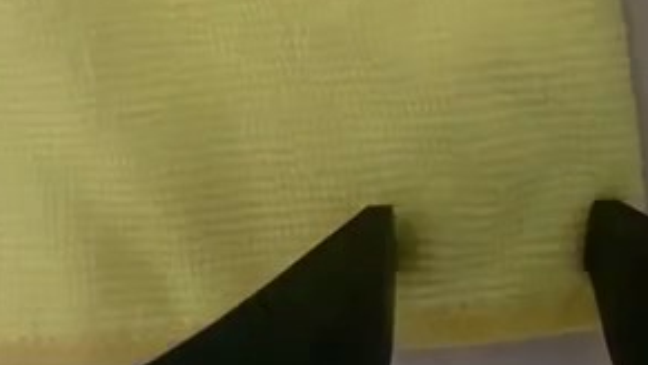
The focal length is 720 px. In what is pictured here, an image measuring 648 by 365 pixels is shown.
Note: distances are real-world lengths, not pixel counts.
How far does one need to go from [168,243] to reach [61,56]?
0.034 metres

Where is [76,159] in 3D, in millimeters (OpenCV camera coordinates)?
(-39, -4, 121)

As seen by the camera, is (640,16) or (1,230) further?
(1,230)

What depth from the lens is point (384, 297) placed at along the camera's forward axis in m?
0.089

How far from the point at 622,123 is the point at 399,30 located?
0.036 meters

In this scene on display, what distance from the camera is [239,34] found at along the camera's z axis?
0.114 meters

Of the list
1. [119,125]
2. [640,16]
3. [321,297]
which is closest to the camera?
[321,297]

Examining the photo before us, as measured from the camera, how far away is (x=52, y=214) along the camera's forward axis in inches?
4.90

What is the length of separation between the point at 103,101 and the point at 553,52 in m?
0.071

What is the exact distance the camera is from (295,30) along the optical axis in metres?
0.112

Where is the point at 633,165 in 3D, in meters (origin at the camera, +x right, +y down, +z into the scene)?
(0.045, -0.002, 0.101)

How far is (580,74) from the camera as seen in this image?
0.100m

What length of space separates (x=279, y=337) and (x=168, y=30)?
65mm

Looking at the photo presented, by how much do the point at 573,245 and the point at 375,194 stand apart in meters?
0.031

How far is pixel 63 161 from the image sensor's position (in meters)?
0.122

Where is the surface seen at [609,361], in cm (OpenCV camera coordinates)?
(4.3, 2.7, 10.8)

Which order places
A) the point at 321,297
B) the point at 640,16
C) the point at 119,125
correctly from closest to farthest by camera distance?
the point at 321,297
the point at 640,16
the point at 119,125

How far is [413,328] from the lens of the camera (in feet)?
0.372

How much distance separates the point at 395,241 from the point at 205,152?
0.034m

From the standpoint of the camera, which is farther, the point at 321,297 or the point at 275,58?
the point at 275,58

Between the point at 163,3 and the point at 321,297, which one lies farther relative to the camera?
the point at 163,3

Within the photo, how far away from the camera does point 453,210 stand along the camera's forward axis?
0.109m

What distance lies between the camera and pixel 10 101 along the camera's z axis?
0.406 feet
